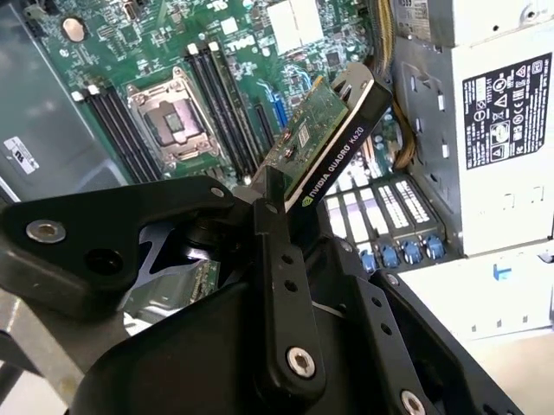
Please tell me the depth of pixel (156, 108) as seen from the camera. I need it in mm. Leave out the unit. 370
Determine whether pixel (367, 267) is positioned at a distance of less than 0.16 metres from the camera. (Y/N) N.
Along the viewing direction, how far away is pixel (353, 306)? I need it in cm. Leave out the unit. 8.9
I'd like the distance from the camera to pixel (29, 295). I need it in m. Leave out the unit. 0.063
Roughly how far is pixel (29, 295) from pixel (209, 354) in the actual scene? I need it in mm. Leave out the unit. 35
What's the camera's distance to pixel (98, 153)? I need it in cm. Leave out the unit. 38.4
